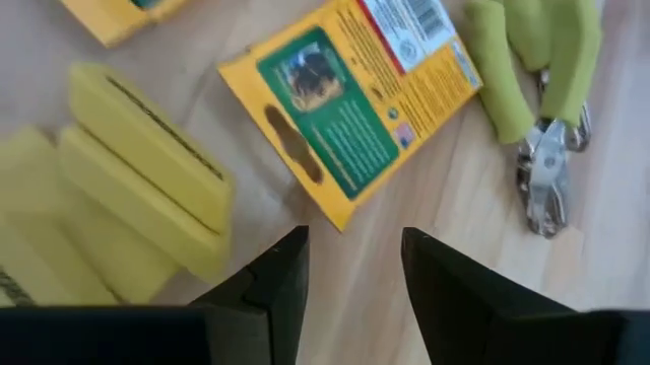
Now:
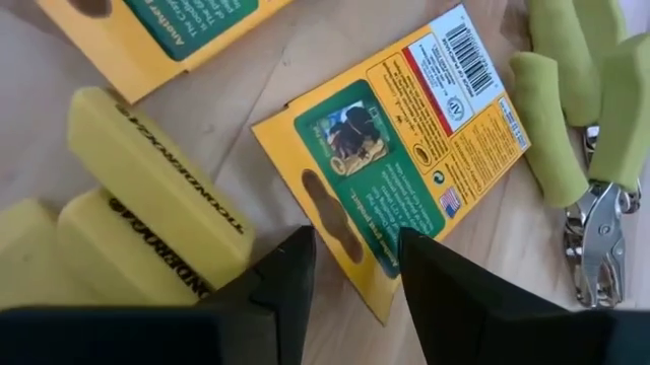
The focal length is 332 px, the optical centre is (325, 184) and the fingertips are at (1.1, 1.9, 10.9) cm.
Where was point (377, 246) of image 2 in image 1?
[337, 172]
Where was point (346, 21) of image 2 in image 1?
out of view
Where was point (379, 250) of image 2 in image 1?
[339, 175]
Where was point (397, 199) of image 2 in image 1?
[355, 132]
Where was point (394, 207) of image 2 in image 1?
[352, 139]
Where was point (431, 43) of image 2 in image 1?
out of view
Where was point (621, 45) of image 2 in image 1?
out of view
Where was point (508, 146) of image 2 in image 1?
[460, 86]
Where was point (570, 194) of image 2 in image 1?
[519, 130]
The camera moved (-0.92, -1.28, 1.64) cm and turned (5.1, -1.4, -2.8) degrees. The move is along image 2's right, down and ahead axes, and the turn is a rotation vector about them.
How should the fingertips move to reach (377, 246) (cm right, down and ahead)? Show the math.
Match in image 1: (337, 172)
Lens distortion: small
Corrected for the turn = (337, 172) rotated by (-5.1, 1.4, 2.8) degrees = (345, 202)
Disparity in y = 202 − 246 = -44 px
Pixels from centre = 202 − 184 = 18 px
Depth = (focal length × move down − pixels from centre × move ahead) ÷ disparity = (332 × (-1.28) − 18 × 1.64) ÷ (-44) = (-424.96 − 29.52) ÷ (-44) = -454.48 ÷ (-44) = 10.3 cm
Right of the camera = (x − centre x) × depth ÷ focal length = (377 − 325) × 10.3 ÷ 332 = 1.6 cm
Down from the camera = (y − centre y) × depth ÷ focal length = (246 − 184) × 10.3 ÷ 332 = 1.9 cm
Offset = (right, down, depth) − fingertips = (1.6, 1.9, 10.3) − (1.1, 1.9, 10.9) = (0.5, 0.0, -0.6) cm
Between the fingers? yes
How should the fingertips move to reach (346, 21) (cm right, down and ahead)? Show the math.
Match in image 1: out of view, so can't triangulate
Depth ≈ 12.2 cm
Right of the camera = (x − centre x) × depth ÷ focal length = (346 − 325) × 12.2 ÷ 332 = 0.8 cm
Down from the camera = (y − centre y) × depth ÷ focal length = (21 − 184) × 12.2 ÷ 332 = -6.0 cm
Offset = (right, down, depth) − fingertips = (0.8, -6.0, 12.2) − (1.1, 1.9, 10.9) = (-0.3, -7.9, 1.3) cm
Between the fingers? no
